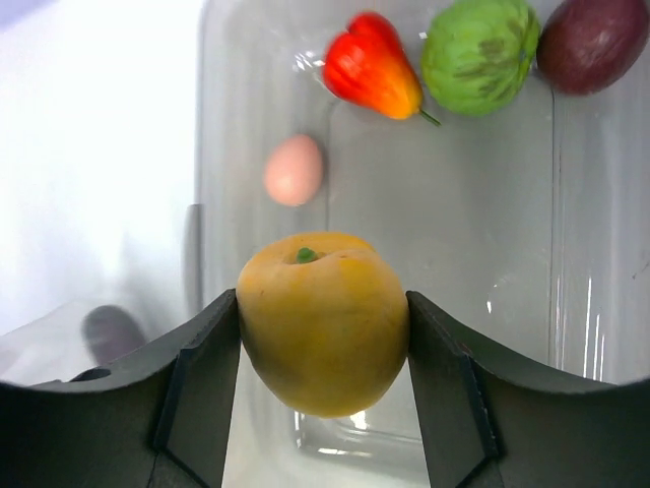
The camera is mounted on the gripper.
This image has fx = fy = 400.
For the yellow fruit at <323, 320> and the bin at <457, 234>, which is farther from the camera? Answer in JSON.
Answer: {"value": "bin"}
To grasp the red fruit at <371, 68>, what opening width is needed in centimeters? Answer in JSON.
Answer: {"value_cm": 5.8}
camera to the pink egg at <296, 169> distance pls
Measure in centimeters. Answer in JSON.
Answer: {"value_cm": 30.6}
